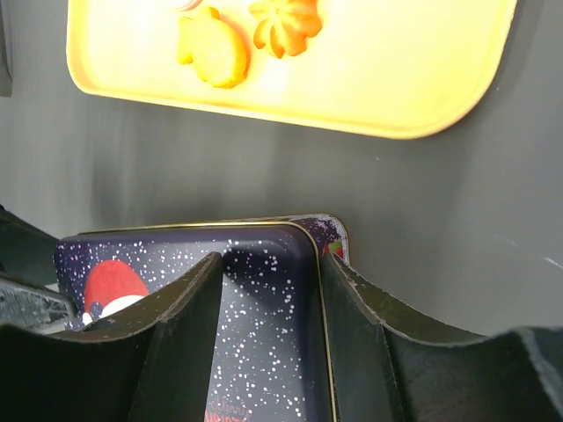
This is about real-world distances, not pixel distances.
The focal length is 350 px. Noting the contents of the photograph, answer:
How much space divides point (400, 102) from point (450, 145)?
31mm

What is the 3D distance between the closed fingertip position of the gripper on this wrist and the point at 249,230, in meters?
0.016

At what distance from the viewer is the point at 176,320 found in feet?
0.255

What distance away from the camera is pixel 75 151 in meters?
0.310

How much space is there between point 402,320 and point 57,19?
380 millimetres

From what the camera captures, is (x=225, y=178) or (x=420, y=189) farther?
(x=225, y=178)

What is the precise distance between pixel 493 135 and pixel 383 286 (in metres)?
0.088

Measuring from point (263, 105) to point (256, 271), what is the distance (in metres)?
0.107

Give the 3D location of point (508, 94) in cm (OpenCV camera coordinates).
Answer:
(9.6, -5.0, 14.8)

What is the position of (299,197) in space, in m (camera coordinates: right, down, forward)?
(0.008, -0.008, 0.202)

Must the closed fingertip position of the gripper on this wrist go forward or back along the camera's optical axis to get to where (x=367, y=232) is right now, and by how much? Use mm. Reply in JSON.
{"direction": "forward", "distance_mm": 34}

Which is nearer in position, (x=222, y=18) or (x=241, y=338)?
(x=241, y=338)

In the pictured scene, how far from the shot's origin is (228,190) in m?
0.227

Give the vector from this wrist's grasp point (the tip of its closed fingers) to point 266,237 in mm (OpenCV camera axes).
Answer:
(-4, -9, -7)

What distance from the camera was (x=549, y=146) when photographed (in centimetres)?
14.2

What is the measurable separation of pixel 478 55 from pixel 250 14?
127mm

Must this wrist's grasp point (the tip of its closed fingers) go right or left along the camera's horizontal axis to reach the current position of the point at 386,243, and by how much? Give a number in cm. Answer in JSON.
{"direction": "right", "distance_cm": 5.6}

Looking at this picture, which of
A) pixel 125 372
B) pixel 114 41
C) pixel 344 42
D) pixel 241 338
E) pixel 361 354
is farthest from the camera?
pixel 114 41

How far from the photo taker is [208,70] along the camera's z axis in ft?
0.674

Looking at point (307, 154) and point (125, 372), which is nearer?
point (125, 372)

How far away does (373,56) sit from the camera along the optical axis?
0.172m

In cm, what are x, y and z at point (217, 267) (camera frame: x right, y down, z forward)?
(-2.5, 2.1, 12.7)

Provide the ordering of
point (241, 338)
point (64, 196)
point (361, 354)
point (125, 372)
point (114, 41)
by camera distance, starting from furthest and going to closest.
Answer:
1. point (64, 196)
2. point (114, 41)
3. point (241, 338)
4. point (361, 354)
5. point (125, 372)

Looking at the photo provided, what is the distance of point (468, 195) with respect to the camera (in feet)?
0.520

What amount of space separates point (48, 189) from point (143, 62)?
0.584ft

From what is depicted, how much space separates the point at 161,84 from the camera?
0.245 m

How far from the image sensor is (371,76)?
17.4 centimetres
